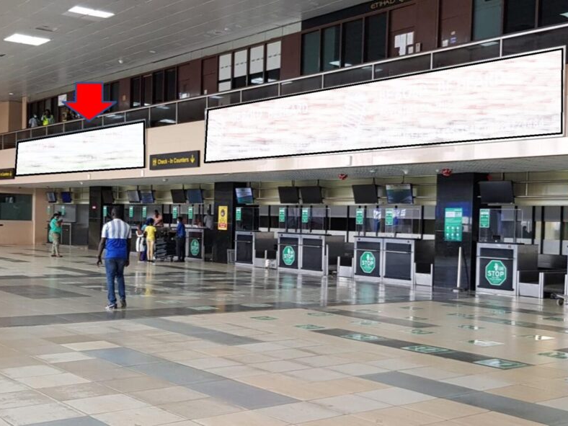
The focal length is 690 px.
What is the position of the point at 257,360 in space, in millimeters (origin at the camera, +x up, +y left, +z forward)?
(-1584, 282, 7391)

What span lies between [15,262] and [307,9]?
38.7ft

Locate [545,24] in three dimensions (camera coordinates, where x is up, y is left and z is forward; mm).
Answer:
(4250, -5880, 15626)

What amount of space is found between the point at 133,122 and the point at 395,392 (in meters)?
20.1

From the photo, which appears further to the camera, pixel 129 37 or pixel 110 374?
pixel 129 37

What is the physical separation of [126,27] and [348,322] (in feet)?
48.4

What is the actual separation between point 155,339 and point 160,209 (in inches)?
866

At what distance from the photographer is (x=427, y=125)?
14.8 m

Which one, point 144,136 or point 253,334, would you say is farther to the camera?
point 144,136

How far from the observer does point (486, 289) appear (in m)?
16.1

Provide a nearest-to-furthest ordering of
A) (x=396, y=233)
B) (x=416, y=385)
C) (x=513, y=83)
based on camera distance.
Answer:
1. (x=416, y=385)
2. (x=513, y=83)
3. (x=396, y=233)

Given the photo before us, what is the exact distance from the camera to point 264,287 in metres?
15.6

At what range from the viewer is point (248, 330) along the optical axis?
945 centimetres

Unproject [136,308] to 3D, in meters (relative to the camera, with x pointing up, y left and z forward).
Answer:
(-1.58, 2.45, 11.42)

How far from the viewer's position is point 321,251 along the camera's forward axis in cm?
2011

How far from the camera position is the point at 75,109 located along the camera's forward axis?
32.4 m

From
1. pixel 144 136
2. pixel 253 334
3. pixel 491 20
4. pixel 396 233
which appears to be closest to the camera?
pixel 253 334

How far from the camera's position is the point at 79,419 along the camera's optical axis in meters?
4.99

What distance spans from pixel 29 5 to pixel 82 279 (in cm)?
833

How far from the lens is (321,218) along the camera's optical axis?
73.1ft

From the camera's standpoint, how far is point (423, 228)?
19564 mm

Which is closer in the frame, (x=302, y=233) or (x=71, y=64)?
(x=302, y=233)

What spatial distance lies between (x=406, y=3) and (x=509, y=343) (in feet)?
38.4
